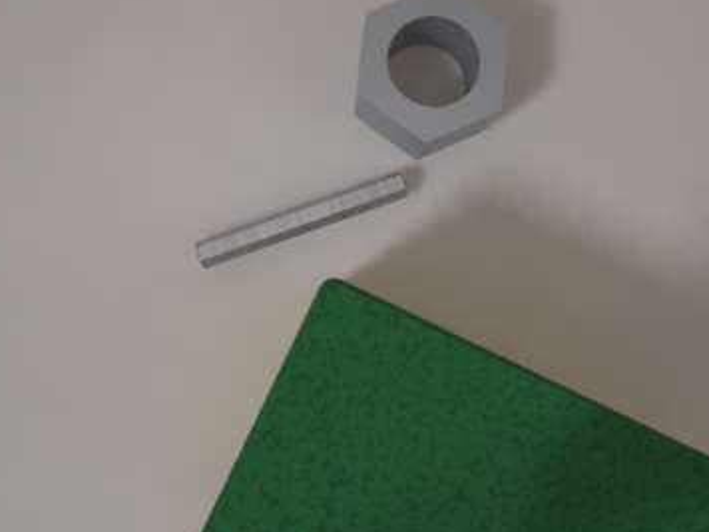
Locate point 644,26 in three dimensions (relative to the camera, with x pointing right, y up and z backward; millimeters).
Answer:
(72, 59, -196)

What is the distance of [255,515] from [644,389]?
99 mm

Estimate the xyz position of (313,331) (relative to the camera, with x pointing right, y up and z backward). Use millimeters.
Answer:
(-7, -12, -144)

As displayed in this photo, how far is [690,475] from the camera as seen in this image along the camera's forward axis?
14.5cm

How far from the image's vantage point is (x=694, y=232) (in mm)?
192

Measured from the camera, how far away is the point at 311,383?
0.14 meters

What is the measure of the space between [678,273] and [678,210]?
16 millimetres

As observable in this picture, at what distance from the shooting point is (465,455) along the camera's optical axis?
143 mm

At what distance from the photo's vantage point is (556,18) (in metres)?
0.20

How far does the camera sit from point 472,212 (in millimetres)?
189

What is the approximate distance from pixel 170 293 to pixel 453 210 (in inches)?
2.74

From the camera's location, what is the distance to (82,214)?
7.26 inches

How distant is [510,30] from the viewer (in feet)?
0.64
